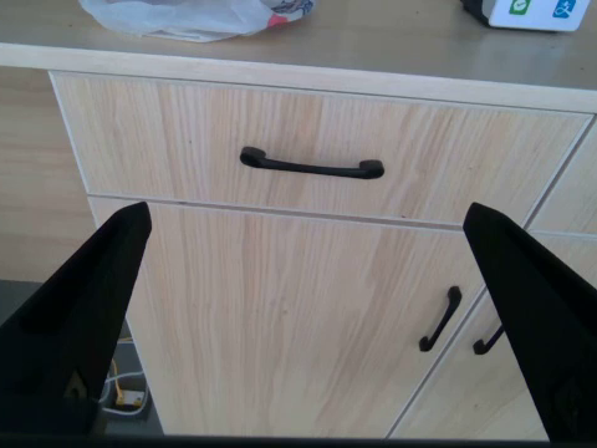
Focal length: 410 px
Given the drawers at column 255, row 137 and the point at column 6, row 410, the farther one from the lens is the drawers at column 255, row 137.
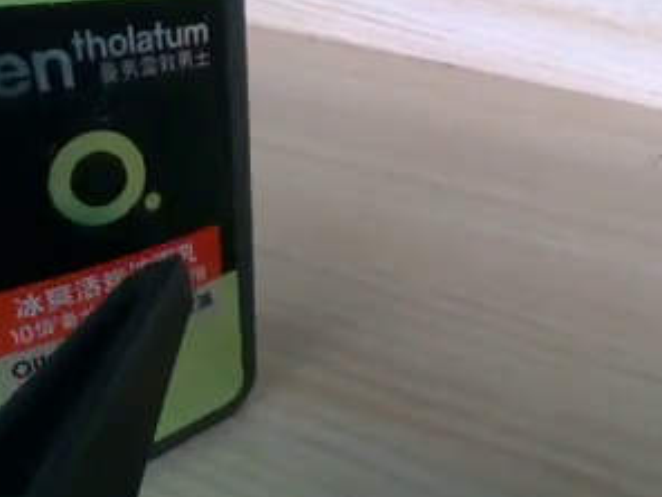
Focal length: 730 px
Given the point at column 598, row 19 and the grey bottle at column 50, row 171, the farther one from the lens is the point at column 598, row 19.
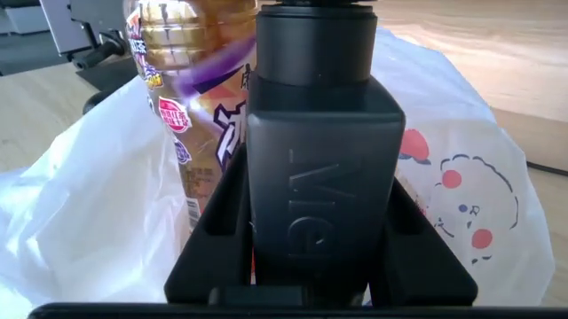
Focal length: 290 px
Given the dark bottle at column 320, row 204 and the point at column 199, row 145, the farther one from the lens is the point at column 199, row 145.
